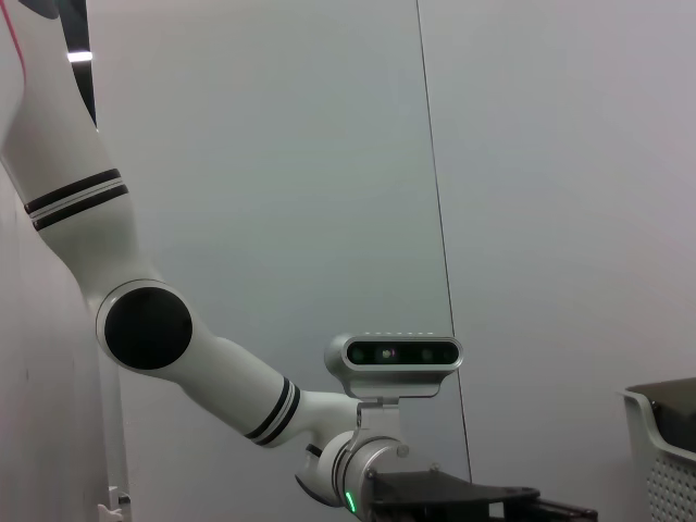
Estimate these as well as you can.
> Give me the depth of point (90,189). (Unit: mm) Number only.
446
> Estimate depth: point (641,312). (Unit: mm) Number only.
815
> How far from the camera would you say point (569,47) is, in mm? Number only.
828
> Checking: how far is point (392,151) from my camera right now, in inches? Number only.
31.6
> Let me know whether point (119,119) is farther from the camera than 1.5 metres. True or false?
False
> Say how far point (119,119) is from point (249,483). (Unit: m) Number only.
0.453
